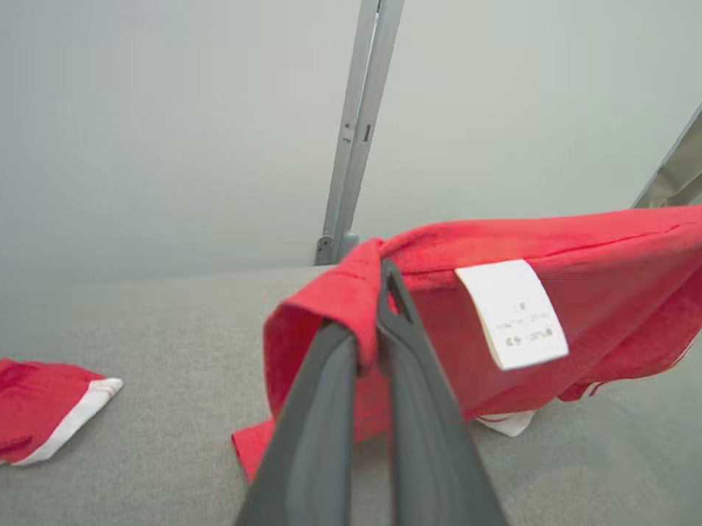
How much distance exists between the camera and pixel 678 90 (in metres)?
0.939

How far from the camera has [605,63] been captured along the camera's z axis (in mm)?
803

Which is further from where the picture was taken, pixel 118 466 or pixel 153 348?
pixel 153 348

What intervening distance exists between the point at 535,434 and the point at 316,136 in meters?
0.588

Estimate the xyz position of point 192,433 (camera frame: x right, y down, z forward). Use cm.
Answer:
(-13.6, 14.7, 30.9)

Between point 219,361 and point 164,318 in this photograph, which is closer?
point 219,361

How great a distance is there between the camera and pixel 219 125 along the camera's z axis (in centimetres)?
61.0

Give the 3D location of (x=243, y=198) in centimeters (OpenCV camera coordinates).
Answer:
(-21.3, -12.9, 70.8)

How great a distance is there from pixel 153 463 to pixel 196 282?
23.2 centimetres

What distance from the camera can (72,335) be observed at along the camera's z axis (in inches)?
14.43

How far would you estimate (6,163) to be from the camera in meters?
0.533

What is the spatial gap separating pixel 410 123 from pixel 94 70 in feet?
1.820

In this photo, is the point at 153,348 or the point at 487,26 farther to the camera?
the point at 487,26

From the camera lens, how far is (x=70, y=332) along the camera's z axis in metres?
0.369

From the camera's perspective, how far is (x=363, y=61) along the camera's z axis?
630 millimetres

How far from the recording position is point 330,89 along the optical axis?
63.9 cm

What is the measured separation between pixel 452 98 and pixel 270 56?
0.381 meters

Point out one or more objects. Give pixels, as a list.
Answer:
- garment [616, 291]
